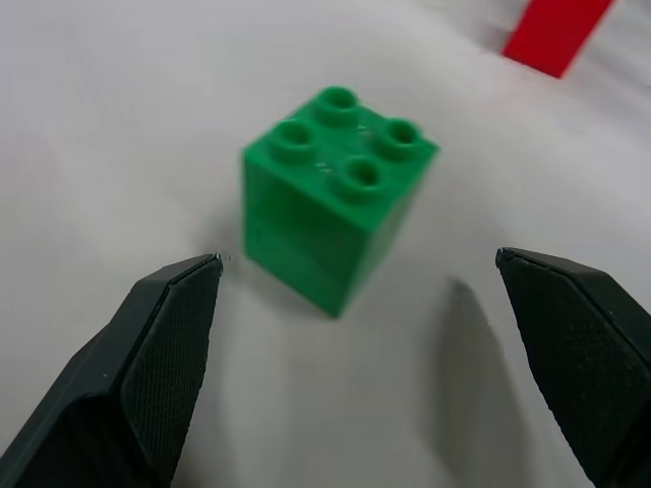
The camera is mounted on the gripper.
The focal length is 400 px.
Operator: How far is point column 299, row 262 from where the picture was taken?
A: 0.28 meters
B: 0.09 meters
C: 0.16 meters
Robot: B
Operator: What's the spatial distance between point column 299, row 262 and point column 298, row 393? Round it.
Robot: 0.03 meters.
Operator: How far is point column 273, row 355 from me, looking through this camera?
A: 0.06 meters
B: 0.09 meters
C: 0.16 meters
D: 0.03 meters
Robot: B
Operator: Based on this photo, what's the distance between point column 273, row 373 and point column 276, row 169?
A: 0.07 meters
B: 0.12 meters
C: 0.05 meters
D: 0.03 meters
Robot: C
